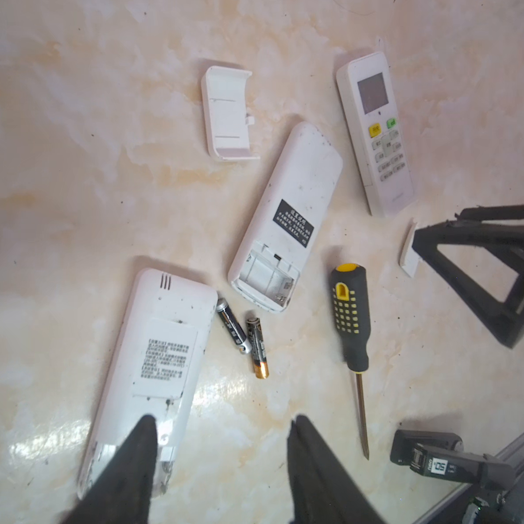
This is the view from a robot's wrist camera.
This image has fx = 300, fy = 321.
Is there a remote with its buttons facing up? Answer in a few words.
Yes, there is.
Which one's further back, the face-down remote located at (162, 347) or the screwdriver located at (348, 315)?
The screwdriver
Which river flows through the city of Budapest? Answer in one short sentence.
The Danube flows through Budapest.
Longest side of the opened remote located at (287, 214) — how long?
5.2 inches
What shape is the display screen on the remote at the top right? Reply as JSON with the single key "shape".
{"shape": "rectangular"}
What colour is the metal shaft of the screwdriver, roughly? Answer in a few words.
Brownish gold
